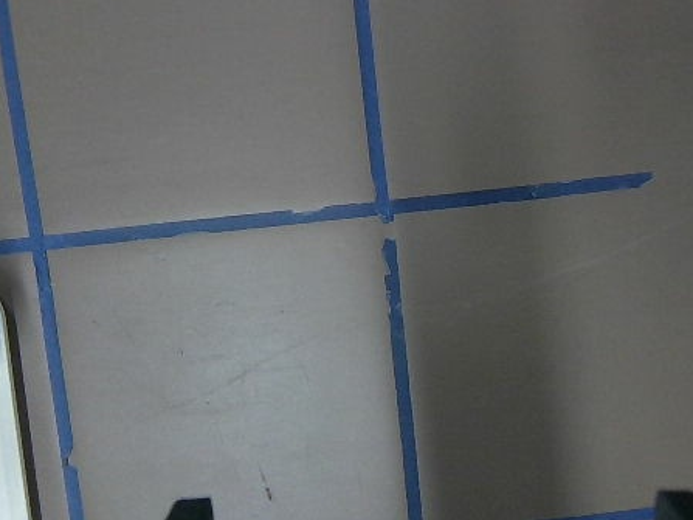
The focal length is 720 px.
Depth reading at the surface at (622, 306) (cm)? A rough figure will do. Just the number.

50

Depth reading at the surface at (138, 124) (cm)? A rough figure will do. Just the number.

49

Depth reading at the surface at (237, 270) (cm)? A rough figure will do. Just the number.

50

